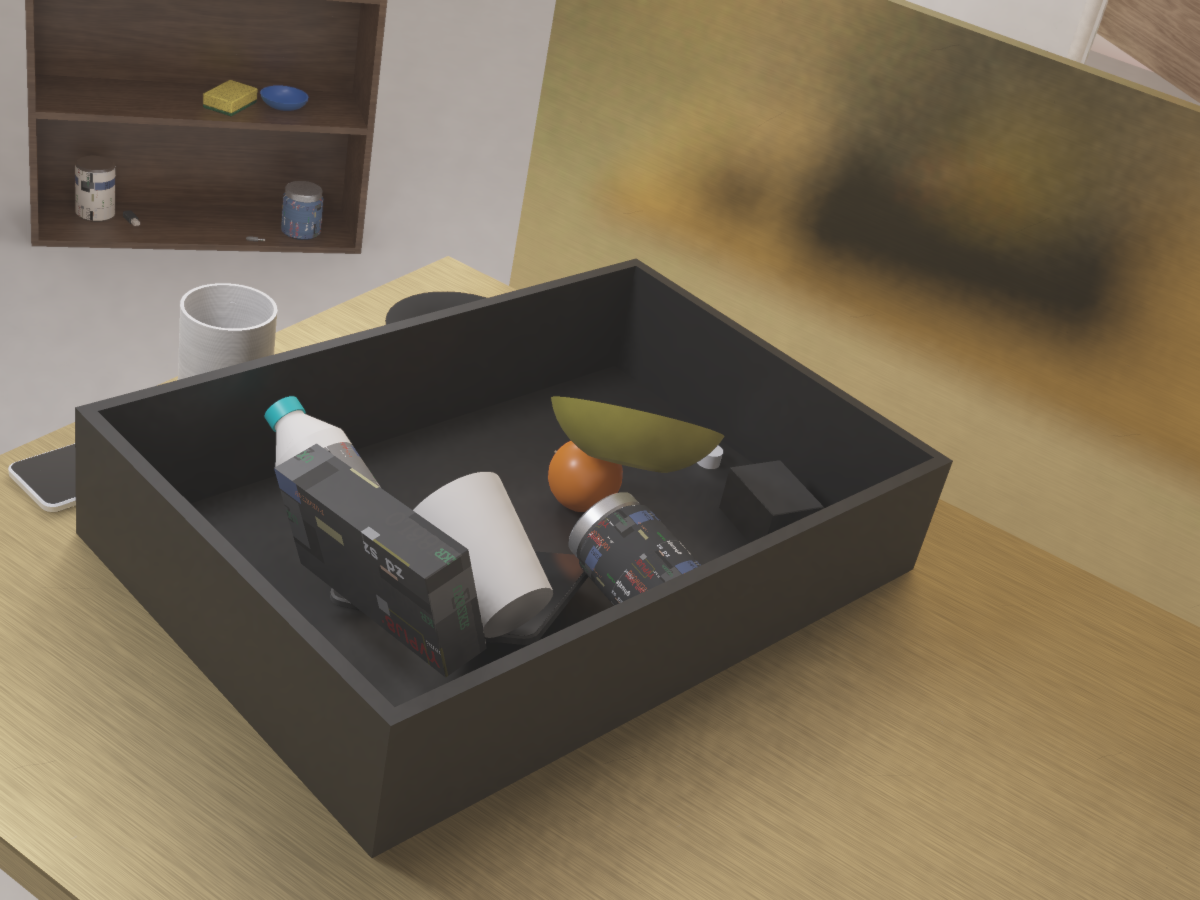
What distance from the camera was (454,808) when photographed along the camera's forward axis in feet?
3.455

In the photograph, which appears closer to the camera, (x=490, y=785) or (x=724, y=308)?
(x=490, y=785)

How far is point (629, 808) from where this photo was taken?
1091 millimetres

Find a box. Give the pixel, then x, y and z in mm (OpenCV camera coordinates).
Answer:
(765, 499), at (145, 44, 1358)

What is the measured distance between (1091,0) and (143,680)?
89.90 inches

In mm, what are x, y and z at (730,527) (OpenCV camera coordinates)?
(118, 70, 1395)

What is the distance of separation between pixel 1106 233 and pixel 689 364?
1.363 feet

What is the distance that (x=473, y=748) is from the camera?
102.9cm

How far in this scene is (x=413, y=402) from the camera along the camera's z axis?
4.631 feet

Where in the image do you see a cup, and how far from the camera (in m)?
[491, 549], 1.115 m

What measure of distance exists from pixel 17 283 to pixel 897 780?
7.072 ft

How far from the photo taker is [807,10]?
155.5 centimetres

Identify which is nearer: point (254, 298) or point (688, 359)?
point (254, 298)

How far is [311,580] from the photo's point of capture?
123.0 centimetres

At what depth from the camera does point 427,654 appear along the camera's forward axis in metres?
1.069

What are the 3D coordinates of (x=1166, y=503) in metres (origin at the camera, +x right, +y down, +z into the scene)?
(0.564, 0.053, 1.539)

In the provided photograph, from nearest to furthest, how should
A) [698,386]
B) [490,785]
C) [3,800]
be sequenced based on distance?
1. [3,800]
2. [490,785]
3. [698,386]

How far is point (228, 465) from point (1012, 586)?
0.703 m

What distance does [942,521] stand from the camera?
4.826 feet
